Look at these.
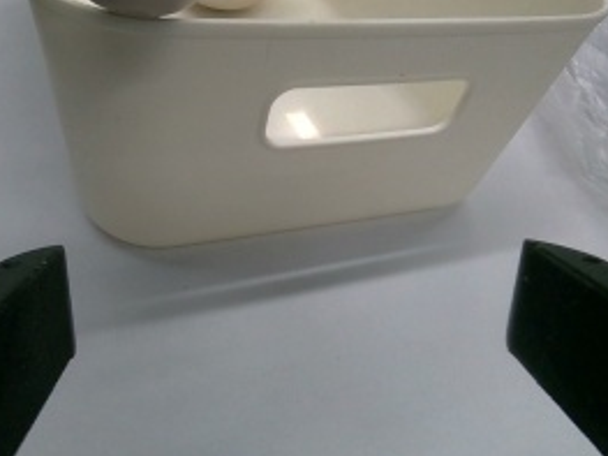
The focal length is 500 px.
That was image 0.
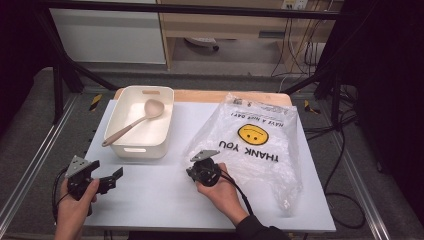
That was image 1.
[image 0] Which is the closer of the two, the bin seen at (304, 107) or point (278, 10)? The bin seen at (304, 107).
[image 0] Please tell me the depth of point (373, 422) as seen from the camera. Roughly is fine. About 7 inches.
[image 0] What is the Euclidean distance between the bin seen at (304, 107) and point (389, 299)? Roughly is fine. About 5 inches.
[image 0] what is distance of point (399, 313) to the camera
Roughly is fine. About 8 inches.
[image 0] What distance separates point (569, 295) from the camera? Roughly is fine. About 3 inches.
